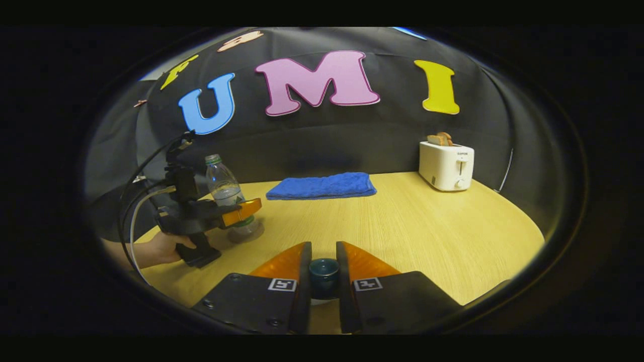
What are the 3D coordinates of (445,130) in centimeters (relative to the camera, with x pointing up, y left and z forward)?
(25.1, -49.5, 47.1)

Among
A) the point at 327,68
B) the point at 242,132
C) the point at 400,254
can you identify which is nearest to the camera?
the point at 400,254

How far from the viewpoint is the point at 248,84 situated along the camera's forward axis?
44.9cm

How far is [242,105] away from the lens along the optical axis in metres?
0.496

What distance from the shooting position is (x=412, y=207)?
0.361 m

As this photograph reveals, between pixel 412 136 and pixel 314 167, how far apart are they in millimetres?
415

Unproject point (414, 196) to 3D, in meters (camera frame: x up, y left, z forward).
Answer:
(-0.038, -0.265, 0.409)

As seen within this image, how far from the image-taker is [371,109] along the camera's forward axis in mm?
488

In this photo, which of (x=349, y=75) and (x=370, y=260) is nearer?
(x=370, y=260)

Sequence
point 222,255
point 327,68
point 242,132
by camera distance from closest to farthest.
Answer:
point 222,255, point 327,68, point 242,132

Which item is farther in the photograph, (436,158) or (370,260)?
(436,158)

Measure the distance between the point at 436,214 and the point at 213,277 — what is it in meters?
0.503

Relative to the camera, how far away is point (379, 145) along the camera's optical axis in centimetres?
56.1

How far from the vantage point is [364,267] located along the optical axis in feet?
0.305

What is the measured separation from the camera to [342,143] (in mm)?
572

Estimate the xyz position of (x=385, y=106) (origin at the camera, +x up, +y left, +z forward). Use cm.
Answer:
(31.5, -22.2, 47.4)

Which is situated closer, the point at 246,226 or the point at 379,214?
the point at 246,226

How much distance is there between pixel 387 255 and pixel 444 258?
4.16 inches

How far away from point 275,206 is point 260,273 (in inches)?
16.24

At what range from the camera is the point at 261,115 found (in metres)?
0.526

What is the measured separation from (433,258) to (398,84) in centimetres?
59.5

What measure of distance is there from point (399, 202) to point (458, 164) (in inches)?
8.62

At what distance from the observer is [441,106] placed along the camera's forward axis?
42.1 centimetres
